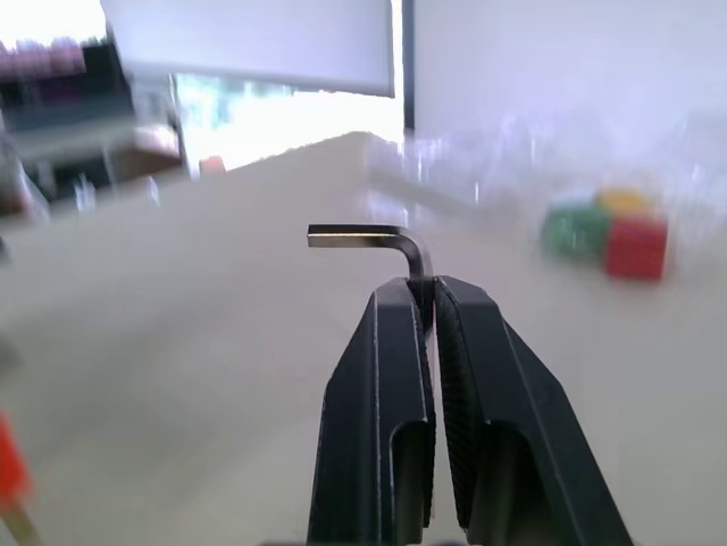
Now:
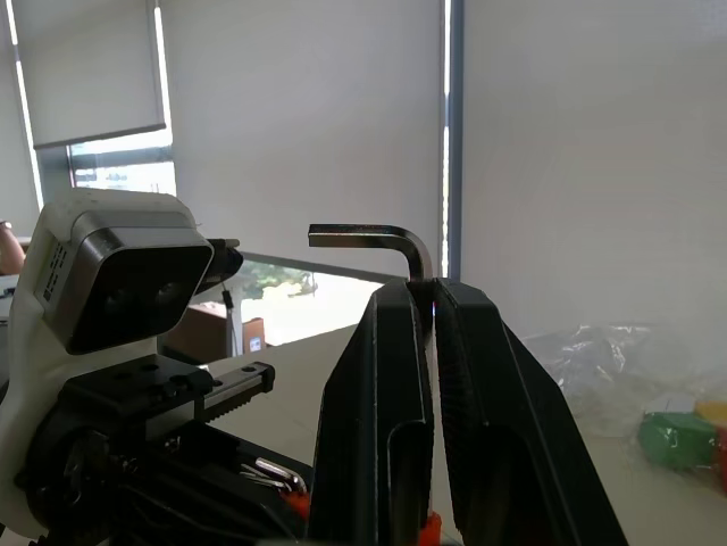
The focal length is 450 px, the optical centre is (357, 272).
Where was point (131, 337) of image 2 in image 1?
out of view
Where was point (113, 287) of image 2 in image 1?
moved
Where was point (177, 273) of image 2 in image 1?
moved
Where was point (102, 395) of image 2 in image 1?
out of view
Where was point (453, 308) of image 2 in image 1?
on the gripper
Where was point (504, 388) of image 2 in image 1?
on the gripper
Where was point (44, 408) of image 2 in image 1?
out of view
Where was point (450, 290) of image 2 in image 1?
on the gripper
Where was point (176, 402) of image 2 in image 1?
moved
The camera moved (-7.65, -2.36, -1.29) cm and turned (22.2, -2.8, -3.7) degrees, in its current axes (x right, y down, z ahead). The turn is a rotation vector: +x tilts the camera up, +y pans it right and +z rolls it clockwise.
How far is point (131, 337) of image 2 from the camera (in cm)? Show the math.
Same point in image 1: out of view, so can't triangulate
Depth by eye: about 14.2 cm
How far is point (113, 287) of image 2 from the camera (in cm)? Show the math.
Same point in image 1: it moved, so can't triangulate
Depth by eye: about 12.5 cm
